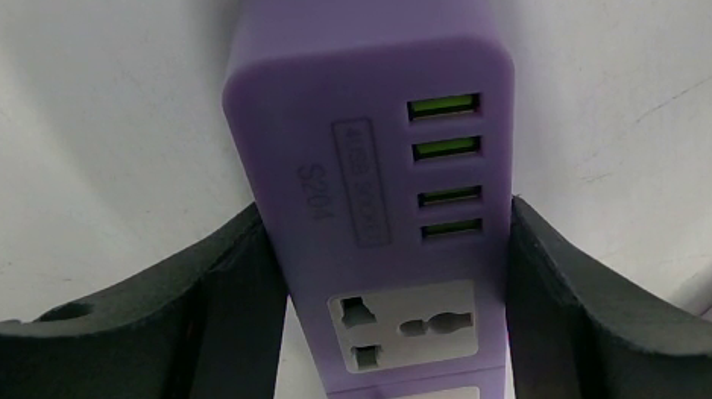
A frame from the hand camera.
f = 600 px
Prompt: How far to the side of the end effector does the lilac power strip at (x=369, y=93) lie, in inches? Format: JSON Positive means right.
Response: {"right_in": -0.1}

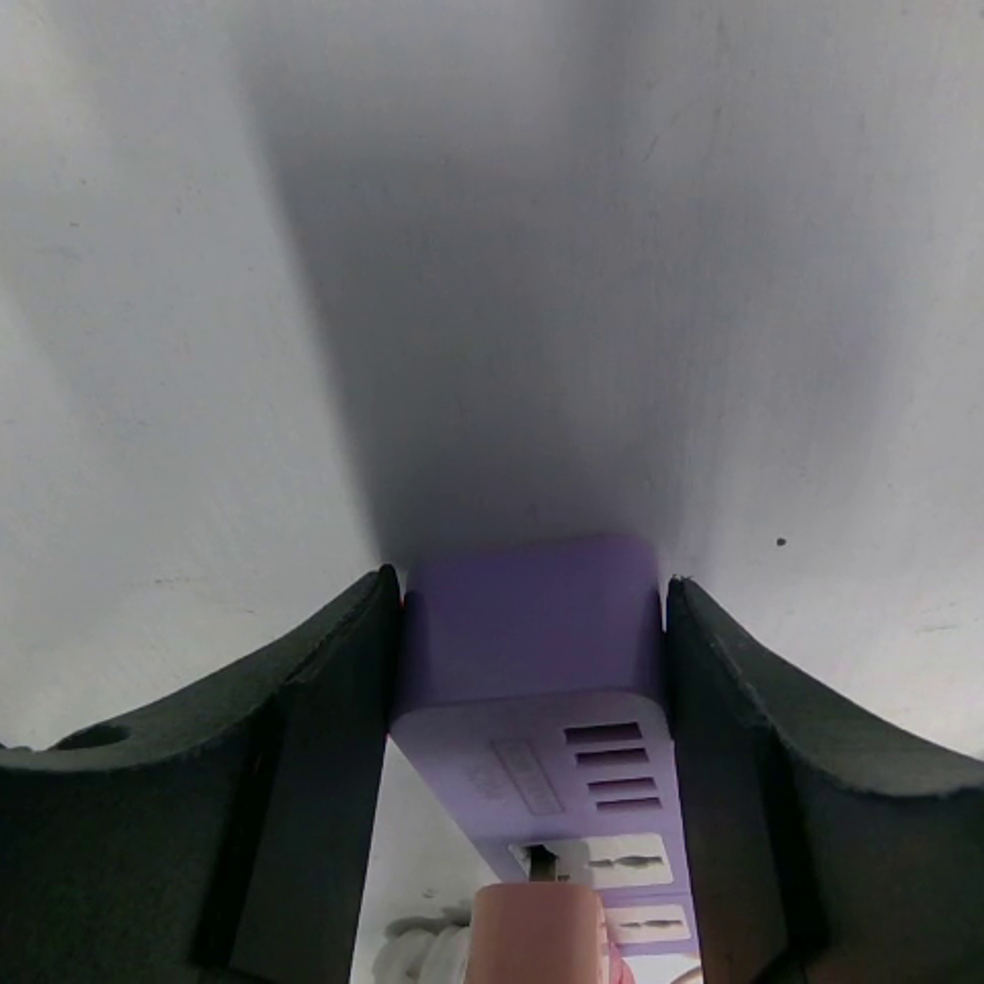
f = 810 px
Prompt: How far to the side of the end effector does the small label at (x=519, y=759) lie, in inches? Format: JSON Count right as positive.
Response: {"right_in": -0.1}

